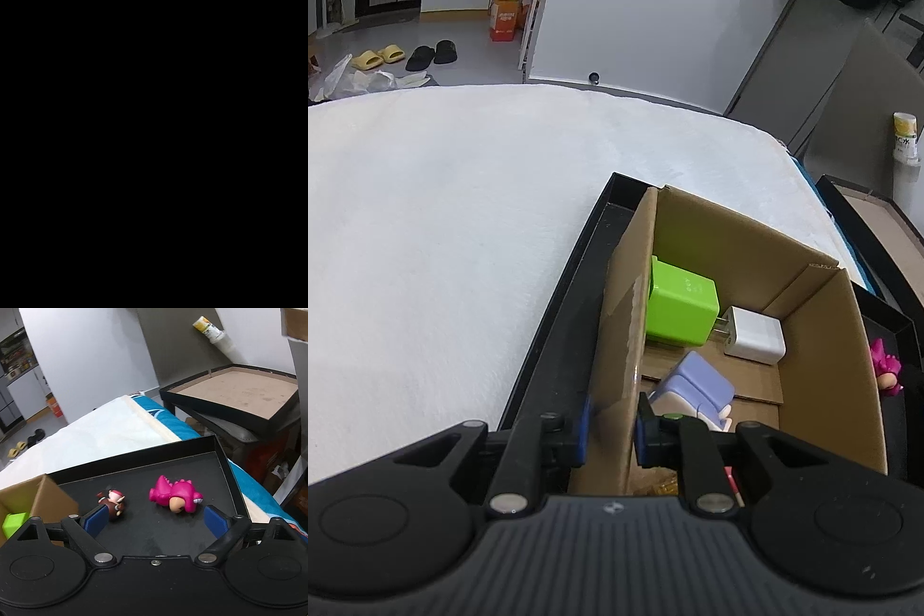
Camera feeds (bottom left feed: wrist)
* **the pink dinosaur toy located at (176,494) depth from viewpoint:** 0.21 m
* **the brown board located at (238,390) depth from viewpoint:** 0.47 m
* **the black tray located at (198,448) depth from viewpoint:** 0.28 m
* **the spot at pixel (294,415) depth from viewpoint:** 0.35 m
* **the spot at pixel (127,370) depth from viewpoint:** 1.38 m
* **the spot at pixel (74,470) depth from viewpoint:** 0.31 m
